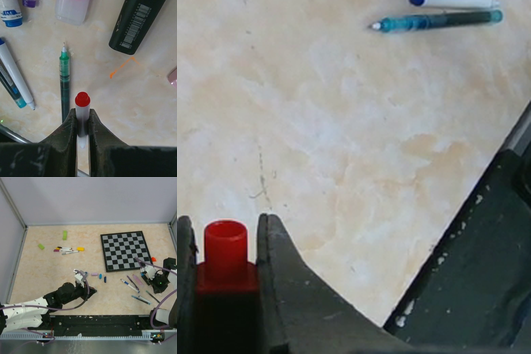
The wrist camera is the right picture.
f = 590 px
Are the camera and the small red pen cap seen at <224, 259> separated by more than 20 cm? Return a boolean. False
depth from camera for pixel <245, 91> 29.3 cm
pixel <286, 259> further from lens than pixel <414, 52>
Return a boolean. False
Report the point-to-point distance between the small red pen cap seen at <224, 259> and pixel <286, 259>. 1.3 cm
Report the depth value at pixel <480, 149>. 38.9 cm
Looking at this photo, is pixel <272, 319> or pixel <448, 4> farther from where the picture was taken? Pixel <448, 4>
